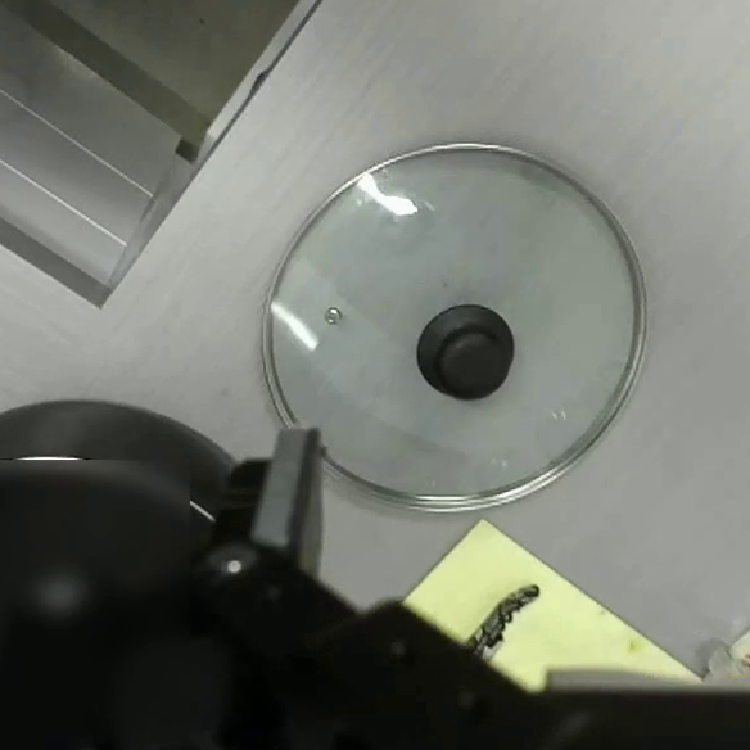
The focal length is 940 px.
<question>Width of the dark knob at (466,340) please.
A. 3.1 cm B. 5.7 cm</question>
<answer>B</answer>
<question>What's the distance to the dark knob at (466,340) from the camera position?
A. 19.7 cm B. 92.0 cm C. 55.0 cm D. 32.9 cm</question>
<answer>C</answer>
